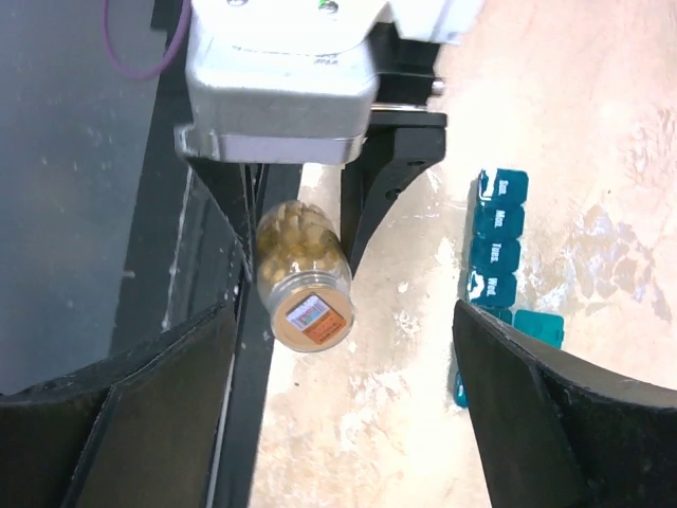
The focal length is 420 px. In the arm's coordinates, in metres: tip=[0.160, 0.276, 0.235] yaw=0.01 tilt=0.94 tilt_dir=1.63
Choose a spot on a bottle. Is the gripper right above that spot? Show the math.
Bottle: pixel (304, 277)
Spot straight below the gripper: (350, 305)
Gap right in the image: about -0.021 m
Gap up in the image: about 0.013 m
Image right, in the arm's axes = (cos(yaw), sin(yaw)) = (cos(0.01), sin(0.01)) = (1.000, 0.010)
Image up, in the arm's axes = (-sin(yaw), cos(yaw)) = (-0.010, 1.000)
Move = gap right * image right + gap up * image up = -0.021 * (1.000, 0.010) + 0.013 * (-0.010, 1.000) = (-0.021, 0.013) m
Goal = tip + move = (0.160, 0.276) + (-0.021, 0.013) = (0.139, 0.289) m
Length of the move = sqrt((-0.021)^2 + 0.013^2) = 0.025 m
Lined up (within 0.02 m)? 0.025 >= 0.02, so no
